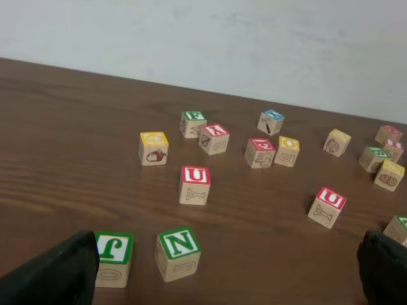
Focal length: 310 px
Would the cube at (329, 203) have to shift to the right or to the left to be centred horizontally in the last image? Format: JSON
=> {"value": "left"}
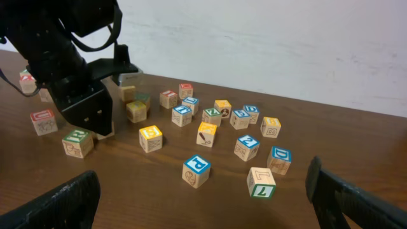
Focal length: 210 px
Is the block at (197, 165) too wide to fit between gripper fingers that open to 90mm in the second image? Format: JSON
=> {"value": false}
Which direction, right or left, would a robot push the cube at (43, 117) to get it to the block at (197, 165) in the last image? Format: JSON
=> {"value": "right"}
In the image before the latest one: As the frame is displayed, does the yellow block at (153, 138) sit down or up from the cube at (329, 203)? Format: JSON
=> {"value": "up"}
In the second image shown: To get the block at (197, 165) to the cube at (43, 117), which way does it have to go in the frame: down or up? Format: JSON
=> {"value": "up"}
